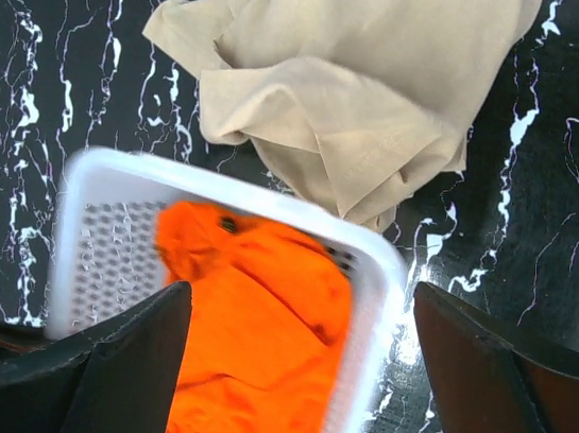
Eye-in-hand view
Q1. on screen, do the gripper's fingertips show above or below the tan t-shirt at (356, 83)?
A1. Below

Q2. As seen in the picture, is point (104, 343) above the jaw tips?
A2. No

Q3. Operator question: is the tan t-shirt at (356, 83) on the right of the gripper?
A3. Yes

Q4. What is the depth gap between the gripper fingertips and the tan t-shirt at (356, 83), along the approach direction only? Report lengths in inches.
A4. 6.9 inches

